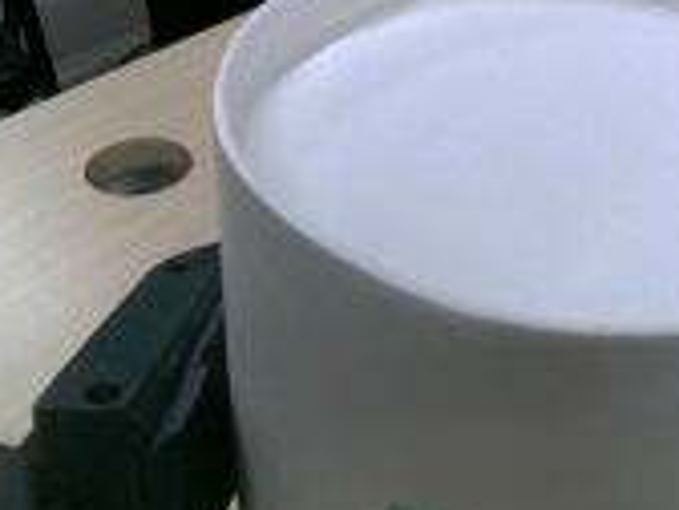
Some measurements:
**depth of pixel (x=495, y=212)
Use cm. Digits only.**
6.3

**What's the distance to pixel (x=503, y=34) from the camera position? Use cm. Digits only.**
7.9

**What's the range from the camera to pixel (x=264, y=236)? Use cm. Digits only.**
6.1

**How distant is pixel (x=268, y=70) from pixel (x=478, y=78)? Use cm. Digits only.**
1.8

